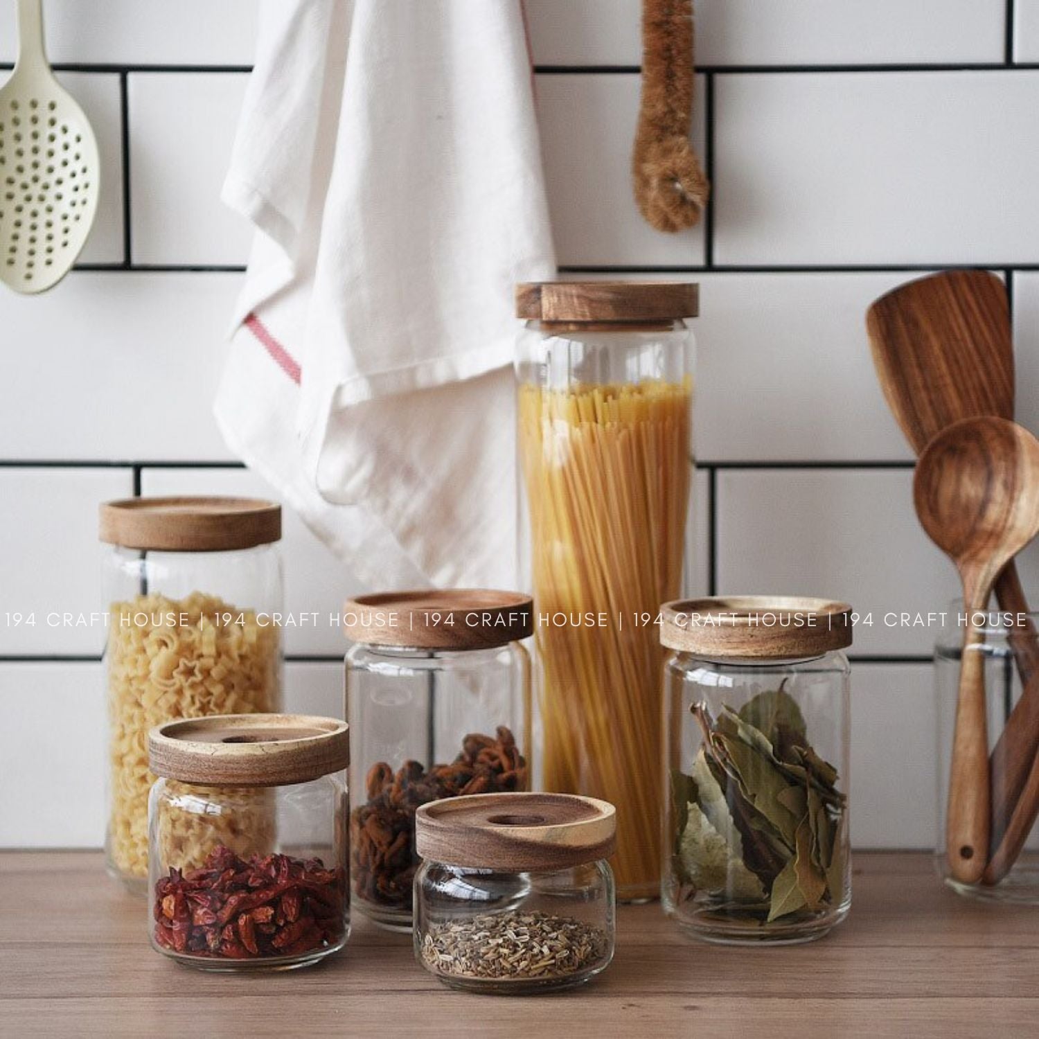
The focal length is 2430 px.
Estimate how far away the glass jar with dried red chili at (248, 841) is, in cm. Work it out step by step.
Edge pixels: (248, 714), (248, 968)
True size ≈ 11.6 cm
Apparent size = 968 - 714 = 254 px
Depth = focal length · true size / apparent size = 2430 · 11.6 / 254 = 111.0 cm
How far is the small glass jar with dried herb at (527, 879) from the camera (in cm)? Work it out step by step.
Edge pixels: (413, 894), (616, 894)
True size ≈ 9.0 cm
Apparent size = 616 - 413 = 203 px
Depth = focal length · true size / apparent size = 2430 · 9.0 / 203 = 107.7 cm
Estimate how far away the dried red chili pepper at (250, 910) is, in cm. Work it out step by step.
Edge pixels: (154, 897), (346, 914)
True size ≈ 8.7 cm
Apparent size = √((346 - 154)² + (914 - 897)²) = 193 px
Depth = focal length · true size / apparent size = 2430 · 8.7 / 193 = 109.5 cm
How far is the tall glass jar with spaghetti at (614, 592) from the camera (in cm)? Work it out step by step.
Edge pixels: (622, 281), (622, 899)
True size ≈ 30.2 cm
Apparent size = 899 - 281 = 618 px
Depth = focal length · true size / apparent size = 2430 · 30.2 / 618 = 118.7 cm
